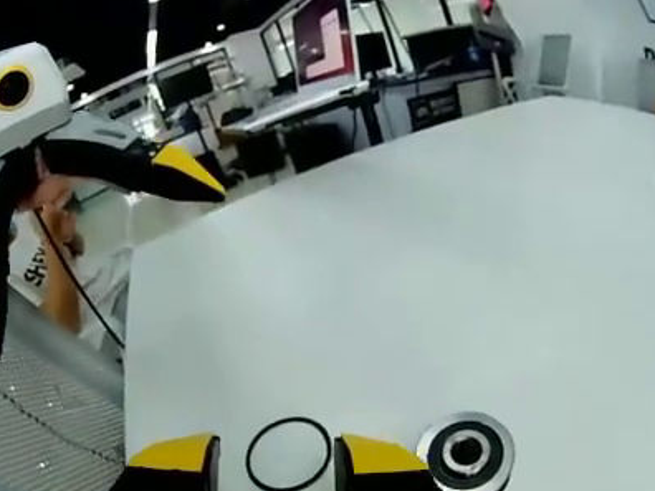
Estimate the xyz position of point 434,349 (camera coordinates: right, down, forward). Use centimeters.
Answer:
(6.3, 5.9, 19.0)

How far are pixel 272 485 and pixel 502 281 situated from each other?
19.4 centimetres

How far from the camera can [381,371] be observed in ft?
0.608

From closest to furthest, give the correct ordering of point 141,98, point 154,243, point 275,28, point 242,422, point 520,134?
point 242,422 → point 154,243 → point 520,134 → point 141,98 → point 275,28

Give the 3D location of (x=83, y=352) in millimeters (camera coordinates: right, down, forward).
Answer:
(-191, 85, 218)

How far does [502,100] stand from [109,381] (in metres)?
2.482

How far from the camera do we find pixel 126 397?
20.0 cm

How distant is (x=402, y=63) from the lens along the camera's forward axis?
3.272 m

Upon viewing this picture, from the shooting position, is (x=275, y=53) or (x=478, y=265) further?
(x=275, y=53)

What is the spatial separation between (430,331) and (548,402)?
0.086m

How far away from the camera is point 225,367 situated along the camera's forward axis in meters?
0.214

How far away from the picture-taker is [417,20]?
302.3cm

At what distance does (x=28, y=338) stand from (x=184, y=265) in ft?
0.675

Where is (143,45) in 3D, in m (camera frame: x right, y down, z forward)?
(-2.178, -2.556, 3.398)

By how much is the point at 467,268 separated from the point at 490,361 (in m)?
0.093

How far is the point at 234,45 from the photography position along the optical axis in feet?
13.414

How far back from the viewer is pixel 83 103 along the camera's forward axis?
3.454m

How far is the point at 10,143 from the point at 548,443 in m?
0.332

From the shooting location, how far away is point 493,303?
21.0 cm

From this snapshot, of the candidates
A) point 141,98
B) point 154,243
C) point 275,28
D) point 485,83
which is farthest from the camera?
point 275,28

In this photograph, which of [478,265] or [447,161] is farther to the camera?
[447,161]

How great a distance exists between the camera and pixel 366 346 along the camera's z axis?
205 mm
